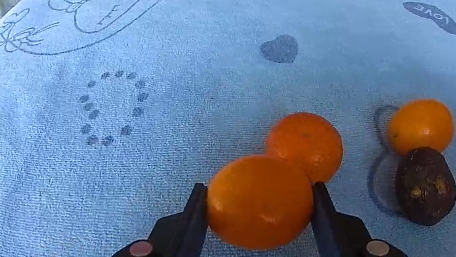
Which direction, left or right as seen in the image, should the dark brown fruit seen at 425,184 be nudged to get it closer to the orange seen at 258,198? Left.
After releasing the orange seen at 258,198, which way in the camera image should the wrist move to get to the dark brown fruit seen at 425,184, right or left? Right.
